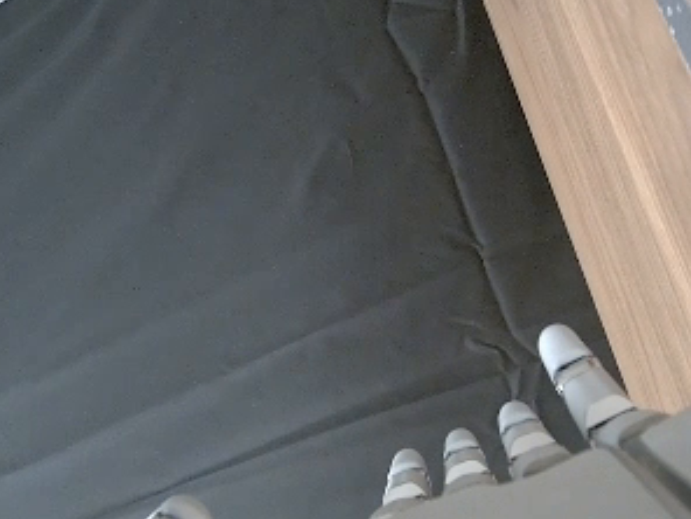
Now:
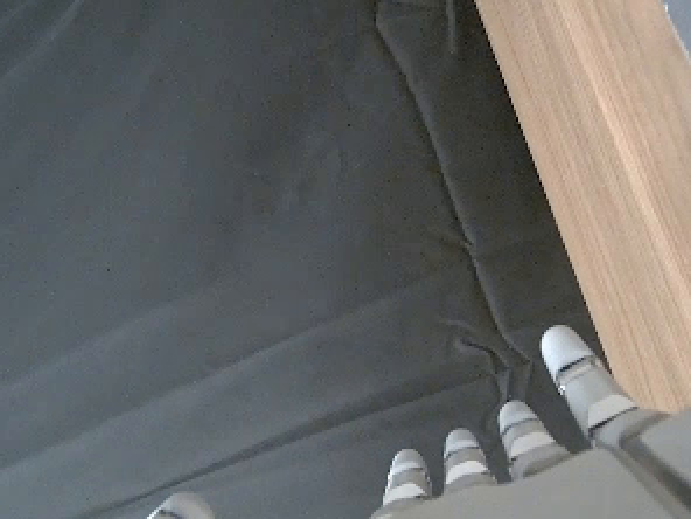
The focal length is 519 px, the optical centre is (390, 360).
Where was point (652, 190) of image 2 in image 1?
[658, 200]
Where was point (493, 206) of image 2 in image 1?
[503, 209]
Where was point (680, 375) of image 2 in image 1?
[686, 375]
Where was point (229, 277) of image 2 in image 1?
[246, 278]
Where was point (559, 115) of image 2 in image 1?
[568, 122]
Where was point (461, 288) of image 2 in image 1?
[471, 289]
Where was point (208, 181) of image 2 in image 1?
[225, 185]
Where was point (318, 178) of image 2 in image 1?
[332, 182]
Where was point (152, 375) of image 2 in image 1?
[173, 374]
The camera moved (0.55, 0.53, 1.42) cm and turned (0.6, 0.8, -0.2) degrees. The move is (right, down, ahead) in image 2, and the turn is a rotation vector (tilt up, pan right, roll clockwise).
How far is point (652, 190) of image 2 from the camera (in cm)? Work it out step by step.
Same point in image 1: (658, 200)
Lens distortion: small, but non-square pixels can throw off triangulation
Depth ≈ 27.8 cm
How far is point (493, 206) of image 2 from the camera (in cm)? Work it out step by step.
Same point in image 1: (503, 209)
Lens distortion: small, but non-square pixels can throw off triangulation
Depth ≈ 49.9 cm
